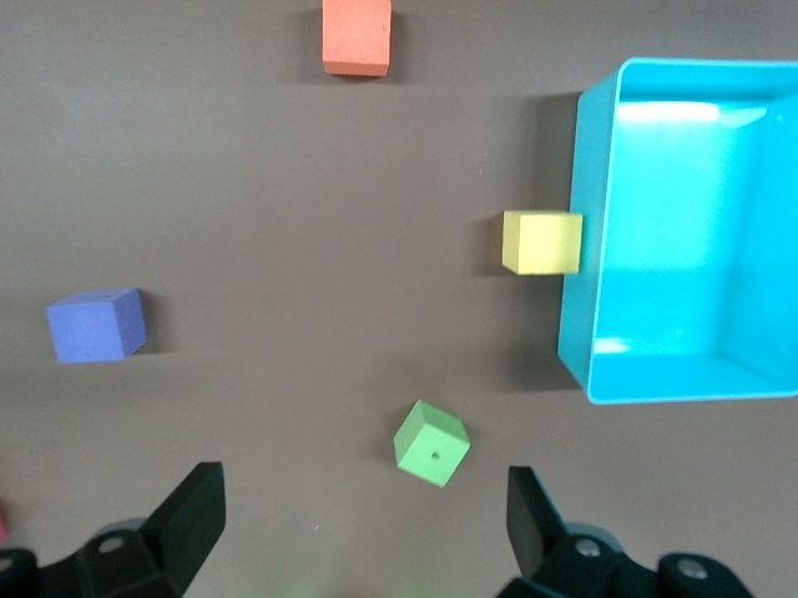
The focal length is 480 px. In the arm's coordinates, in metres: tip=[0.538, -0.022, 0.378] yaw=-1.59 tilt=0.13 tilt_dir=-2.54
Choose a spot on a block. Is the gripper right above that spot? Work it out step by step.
Block: pixel (430, 442)
Spot straight below the gripper: (362, 280)
Offset right in the image ≈ 0.066 m
Offset up in the image ≈ -0.169 m
Image right, in the arm's axes = (cos(yaw), sin(yaw)) = (cos(-1.59), sin(-1.59)) = (-0.019, -1.000)
Image up, in the arm's axes = (-sin(yaw), cos(yaw)) = (1.000, -0.019)
Move = offset right × image right + offset up × image up = 0.066 × (-0.019, -1.000) + (-0.169) × (1.000, -0.019) = (-0.170, -0.063) m
Target = tip + move = (0.538, -0.022) + (-0.170, -0.063) = (0.368, -0.085) m
Length of the move = √((-0.170)² + (-0.063)²) = 0.181 m
Lined up (within 0.02 m)? 0.181 ≥ 0.02, so no
